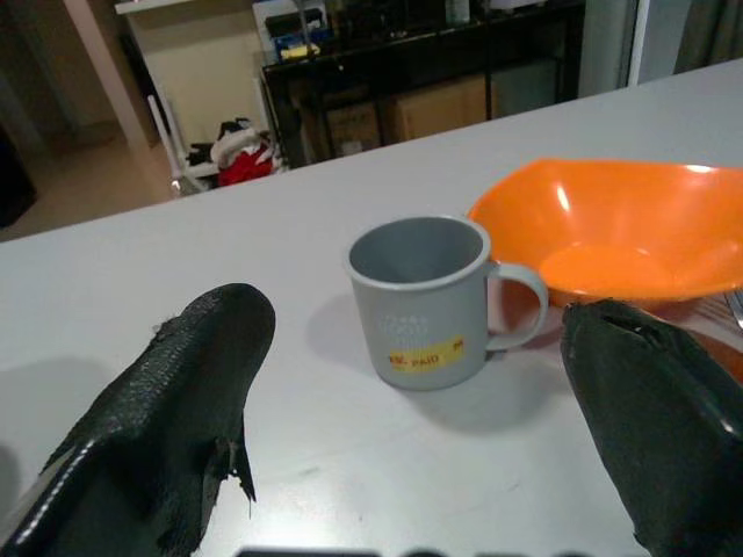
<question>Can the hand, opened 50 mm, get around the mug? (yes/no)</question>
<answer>No.</answer>
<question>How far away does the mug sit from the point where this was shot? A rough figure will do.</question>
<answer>239 mm.</answer>
